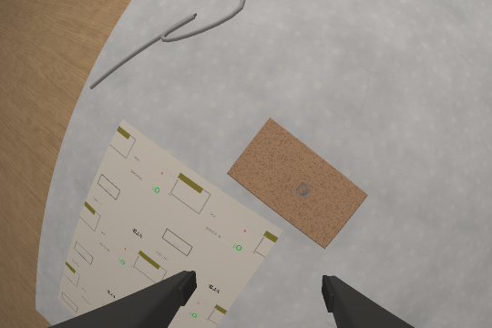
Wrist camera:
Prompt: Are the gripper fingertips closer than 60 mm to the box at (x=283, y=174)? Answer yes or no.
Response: No

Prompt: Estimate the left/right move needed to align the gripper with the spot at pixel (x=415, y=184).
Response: It's 147 mm right.

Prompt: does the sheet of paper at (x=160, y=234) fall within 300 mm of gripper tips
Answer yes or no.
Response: Yes

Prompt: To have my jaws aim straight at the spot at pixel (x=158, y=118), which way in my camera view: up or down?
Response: Up, as the camera sees it.

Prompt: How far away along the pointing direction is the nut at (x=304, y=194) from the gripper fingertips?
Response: 106 mm or so.

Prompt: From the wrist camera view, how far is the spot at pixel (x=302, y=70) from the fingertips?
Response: 200 mm away.

